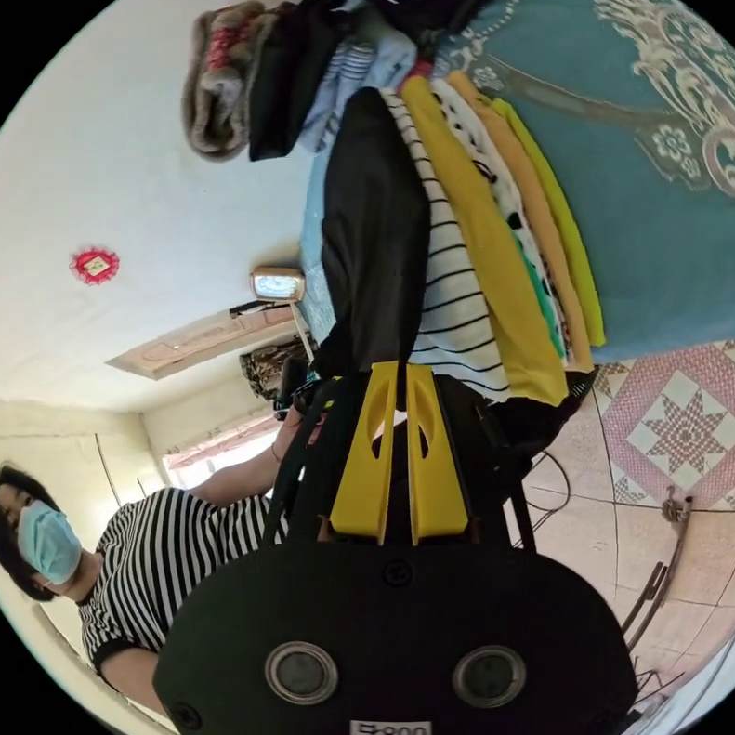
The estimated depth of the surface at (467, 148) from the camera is 21 centimeters.
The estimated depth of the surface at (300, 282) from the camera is 183 centimeters.
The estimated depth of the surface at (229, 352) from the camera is 316 centimeters.
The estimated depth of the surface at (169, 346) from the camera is 235 centimeters.
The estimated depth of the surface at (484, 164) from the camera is 22 centimeters.
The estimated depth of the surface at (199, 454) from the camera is 371 centimeters.
